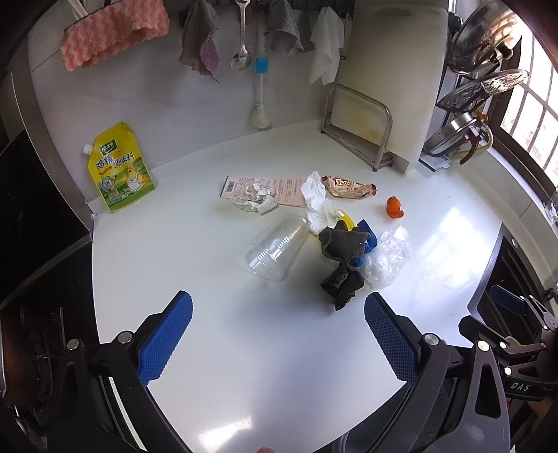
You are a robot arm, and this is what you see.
how far is pixel column 315, row 121 from pixel column 448, row 343 in real life
A: 4877 millimetres B: 626 millimetres C: 2460 millimetres D: 1241 millimetres
Answer: B
is pixel column 265, row 289 further away than 500 millimetres from cam
A: No B: Yes
Answer: A
Camera-to-pixel column 291, row 409 range?
A: 419 millimetres B: 288 millimetres C: 198 millimetres D: 609 millimetres
Answer: C
What's the distance from my viewpoint to pixel column 449, row 284?
A: 297 millimetres B: 186 millimetres
Answer: A
What is the Euclidean distance between pixel column 449, row 284 and pixel column 236, row 191?
A: 1898 millimetres B: 449 millimetres C: 923 millimetres
Answer: B
